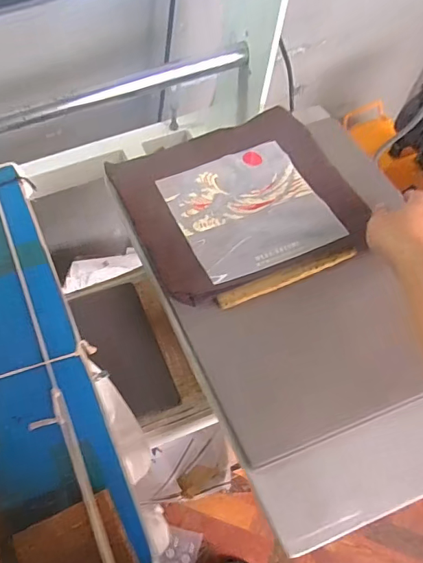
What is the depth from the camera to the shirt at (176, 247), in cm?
65.4
